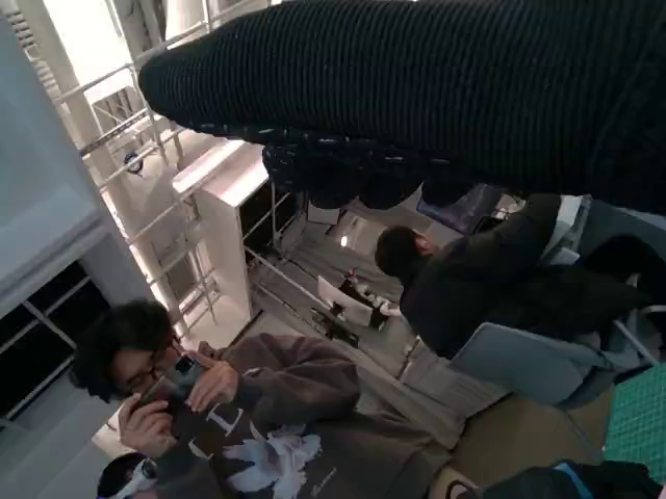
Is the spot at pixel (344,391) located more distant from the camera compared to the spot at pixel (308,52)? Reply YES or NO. YES.
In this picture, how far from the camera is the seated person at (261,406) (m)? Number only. 0.720
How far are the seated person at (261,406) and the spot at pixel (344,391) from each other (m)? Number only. 0.173
